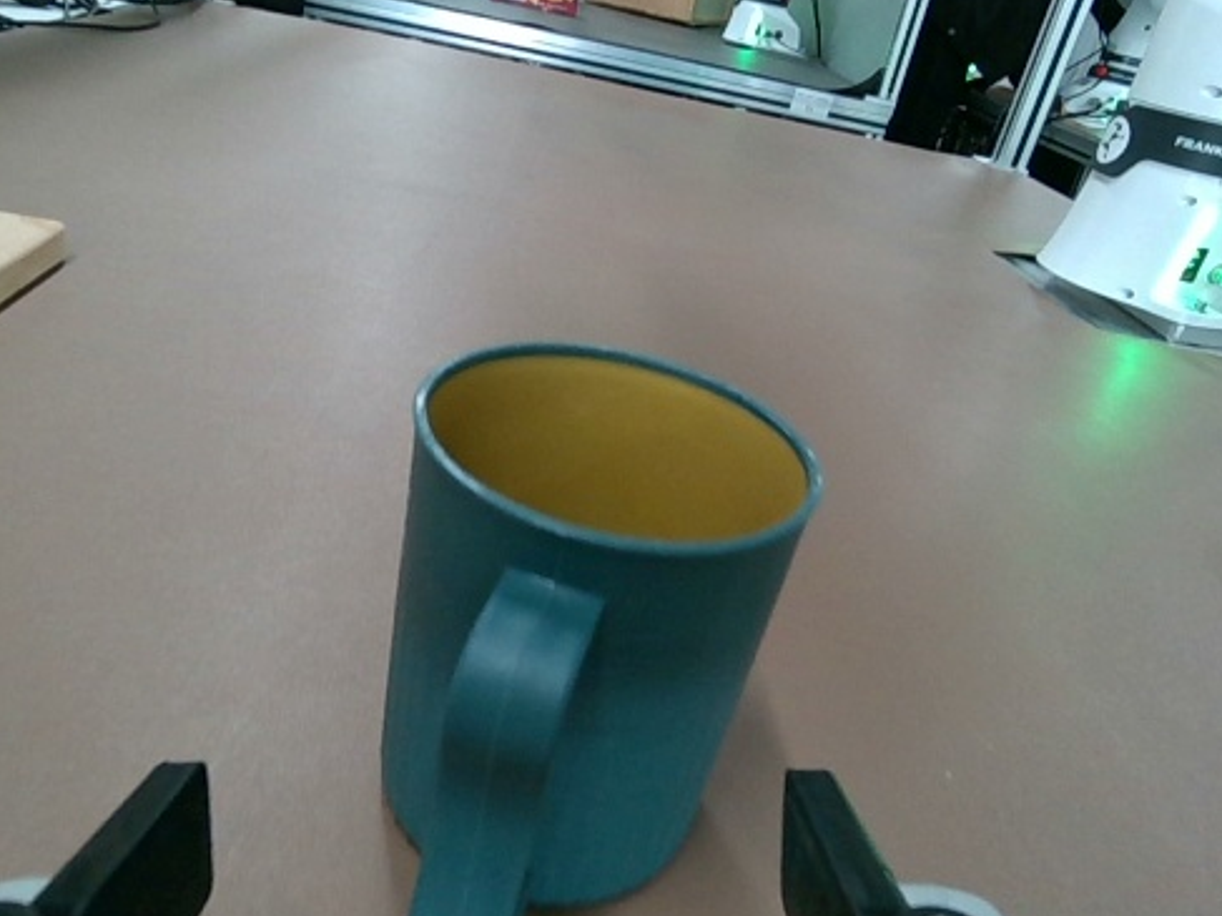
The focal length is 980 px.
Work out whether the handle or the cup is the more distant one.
the cup
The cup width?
70 mm
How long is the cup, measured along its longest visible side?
116 mm
